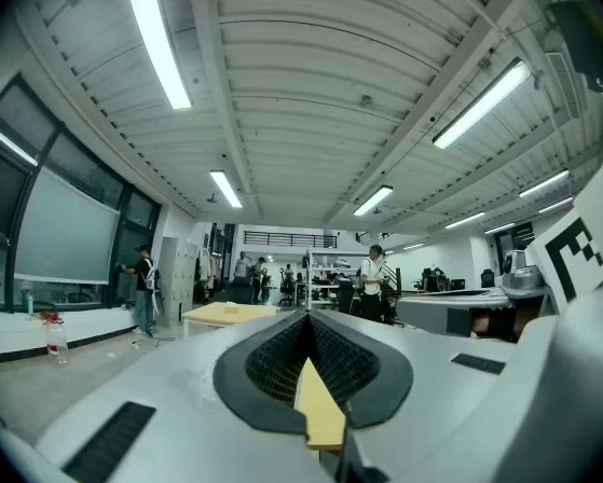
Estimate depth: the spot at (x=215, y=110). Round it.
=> 1.28 m
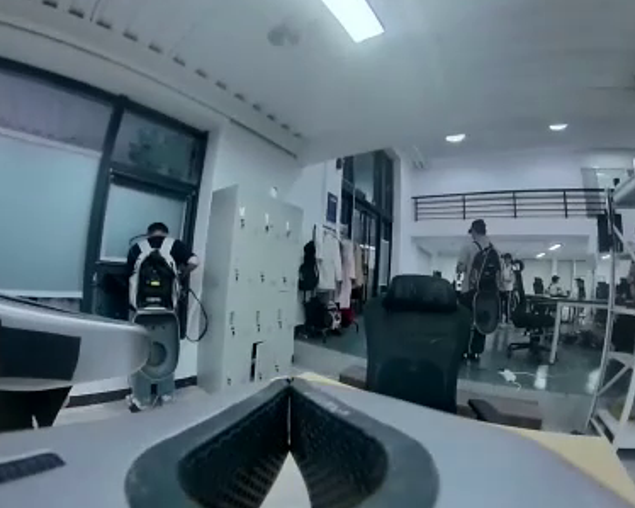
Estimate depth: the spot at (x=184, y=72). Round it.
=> 1.76 m
